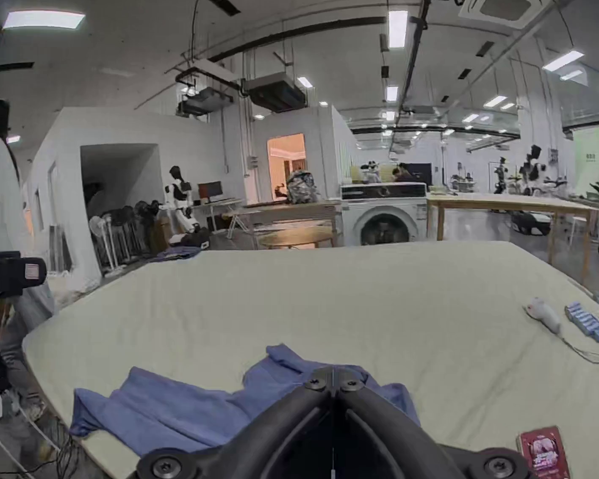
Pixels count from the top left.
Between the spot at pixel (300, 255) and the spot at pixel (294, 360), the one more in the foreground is the spot at pixel (294, 360).
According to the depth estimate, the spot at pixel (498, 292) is 50.8 cm from the camera.
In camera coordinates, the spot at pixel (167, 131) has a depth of 487.1 cm.
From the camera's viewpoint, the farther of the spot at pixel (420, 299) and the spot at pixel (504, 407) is the spot at pixel (420, 299).
